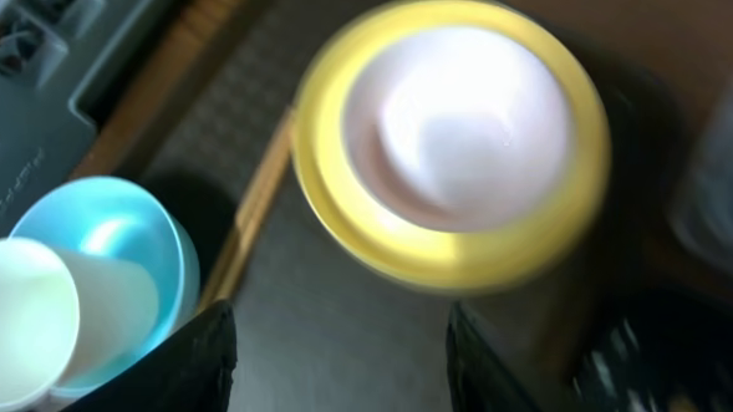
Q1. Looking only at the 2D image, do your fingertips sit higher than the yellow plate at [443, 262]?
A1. no

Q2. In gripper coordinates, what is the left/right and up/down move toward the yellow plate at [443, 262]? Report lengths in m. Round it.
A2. right: 0.06 meters, down: 0.07 meters

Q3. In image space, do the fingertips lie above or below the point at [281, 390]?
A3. above

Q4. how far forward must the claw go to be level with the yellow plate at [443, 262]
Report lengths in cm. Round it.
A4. 12 centimeters

